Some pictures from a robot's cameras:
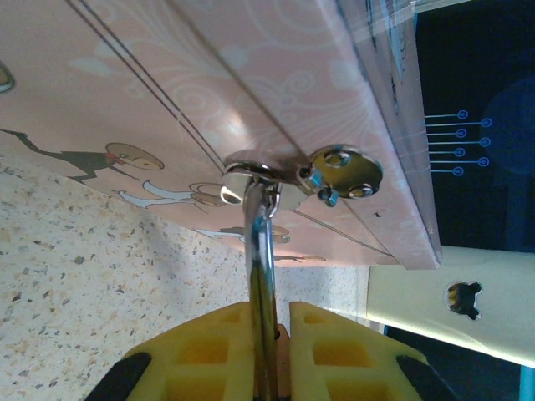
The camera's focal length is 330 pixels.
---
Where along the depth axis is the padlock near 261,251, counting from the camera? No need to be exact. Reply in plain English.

That's 7 cm.

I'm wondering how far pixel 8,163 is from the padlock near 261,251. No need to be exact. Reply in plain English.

The distance is about 9 cm.

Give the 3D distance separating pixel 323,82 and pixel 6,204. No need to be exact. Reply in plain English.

It's about 11 cm.

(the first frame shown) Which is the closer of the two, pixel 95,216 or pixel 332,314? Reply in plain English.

Going with pixel 332,314.

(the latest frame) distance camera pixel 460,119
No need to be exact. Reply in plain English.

I'd say 61 cm.

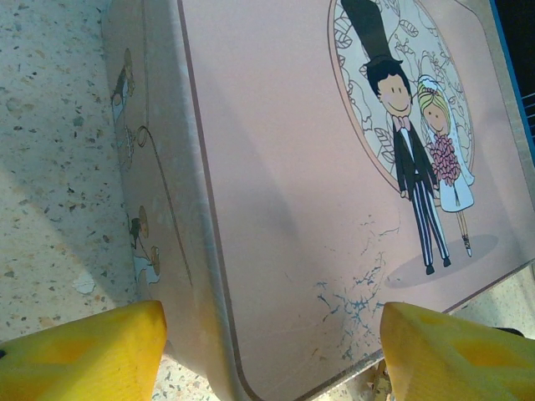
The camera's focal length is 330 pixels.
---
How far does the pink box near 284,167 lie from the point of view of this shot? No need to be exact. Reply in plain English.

Depth: 10 cm.

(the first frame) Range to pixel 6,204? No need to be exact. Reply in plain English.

That's 11 cm.

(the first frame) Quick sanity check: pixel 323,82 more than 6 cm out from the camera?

No

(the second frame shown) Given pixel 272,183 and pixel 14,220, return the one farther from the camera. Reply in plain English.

Pixel 14,220.

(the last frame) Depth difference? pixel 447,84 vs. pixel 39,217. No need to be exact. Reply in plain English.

Roughly 5 cm.

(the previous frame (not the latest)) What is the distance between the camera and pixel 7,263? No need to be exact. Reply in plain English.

Roughly 11 cm.

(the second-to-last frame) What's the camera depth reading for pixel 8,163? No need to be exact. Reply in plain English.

Around 11 cm.

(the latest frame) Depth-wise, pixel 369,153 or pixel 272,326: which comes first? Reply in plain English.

Pixel 272,326 sits closer.

